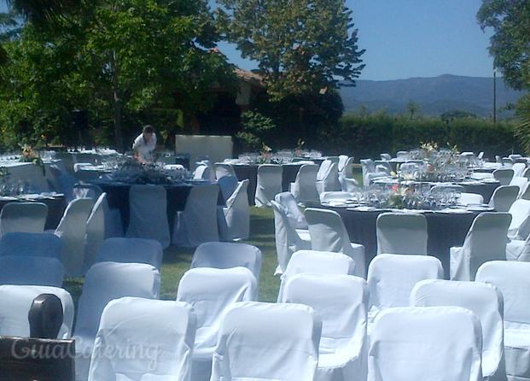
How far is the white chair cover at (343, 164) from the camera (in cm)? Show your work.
Opposite edges: (340, 155), (340, 171)
Physical span: about 39.0 cm
Span in the image = 171 - 155 = 16 px
Focal length: about 890 px
Depth = focal length * physical span / span in the image = 890 * 39.0 / 16 = 2169.4 cm
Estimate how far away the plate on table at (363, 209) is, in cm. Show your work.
Opposite edges: (347, 208), (380, 209)
Physical span: about 35.1 cm
Span in the image = sqrt((380 - 347)^2 + (209 - 208)^2) = 33 px
Depth = focal length * physical span / span in the image = 890 * 35.1 / 33 = 946.6 cm
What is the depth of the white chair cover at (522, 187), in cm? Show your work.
Opposite edges: (527, 177), (518, 196)
Physical span: about 31.0 cm
Span in the image = sqrt((527 - 518)^2 + (196 - 177)^2) = 21 px
Depth = focal length * physical span / span in the image = 890 * 31.0 / 21 = 1313.8 cm
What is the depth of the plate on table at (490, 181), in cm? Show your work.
Opposite edges: (480, 180), (499, 181)
Physical span: about 28.8 cm
Span in the image = sqrt((499 - 480)^2 + (181 - 180)^2) = 19 px
Depth = focal length * physical span / span in the image = 890 * 28.8 / 19 = 1349.1 cm
